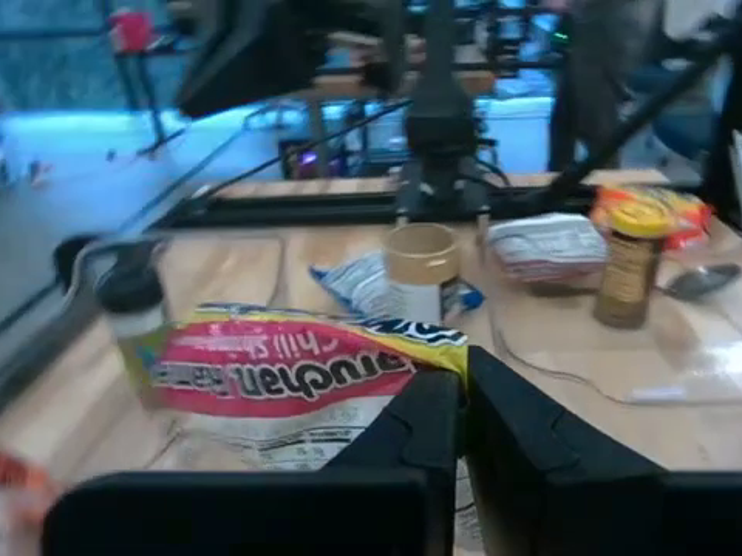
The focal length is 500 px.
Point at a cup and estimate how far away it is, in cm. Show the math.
Pixel: (422, 246)
Edge pixels: (387, 274), (458, 274)
Size in the image = 458 − 387 = 71 px
Physical size ≈ 5.3 cm
Distance = focal length × physical size ÷ size in the image = 500 × 5.3 ÷ 71 = 37.3 cm
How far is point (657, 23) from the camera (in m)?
3.275
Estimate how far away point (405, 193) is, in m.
0.707
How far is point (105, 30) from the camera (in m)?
4.270
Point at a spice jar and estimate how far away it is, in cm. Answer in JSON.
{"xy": [642, 223], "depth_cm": 40.4}
